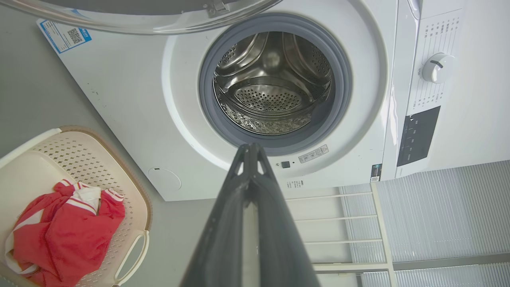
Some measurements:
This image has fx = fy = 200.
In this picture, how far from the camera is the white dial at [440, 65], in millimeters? 359 mm.
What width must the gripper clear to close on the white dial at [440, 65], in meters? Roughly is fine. 0.06 m.
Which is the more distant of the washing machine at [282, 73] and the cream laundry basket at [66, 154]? The washing machine.
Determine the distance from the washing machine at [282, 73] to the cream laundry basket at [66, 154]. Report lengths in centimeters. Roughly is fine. 68 cm.
